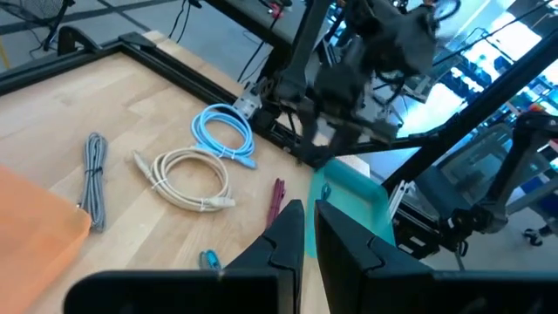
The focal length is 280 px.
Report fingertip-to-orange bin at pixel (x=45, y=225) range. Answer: 37.7 cm
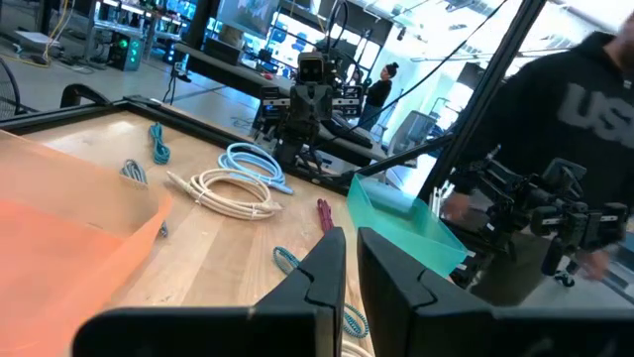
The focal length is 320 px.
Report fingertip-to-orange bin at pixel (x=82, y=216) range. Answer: 34.4 cm
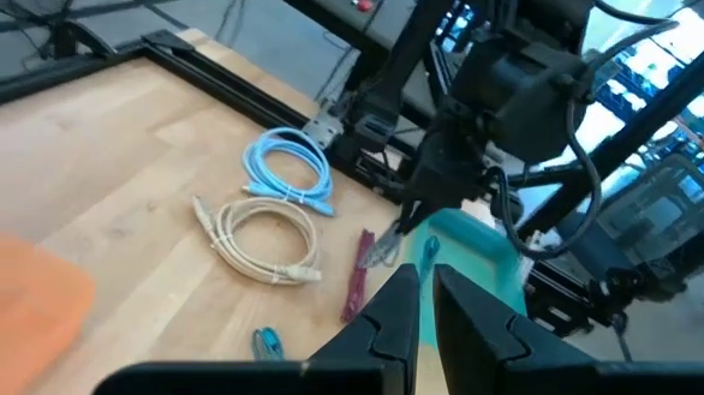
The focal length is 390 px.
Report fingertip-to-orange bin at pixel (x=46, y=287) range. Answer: 38.1 cm
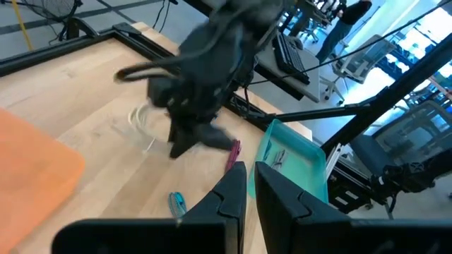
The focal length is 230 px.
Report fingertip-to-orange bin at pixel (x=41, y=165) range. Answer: 38.6 cm
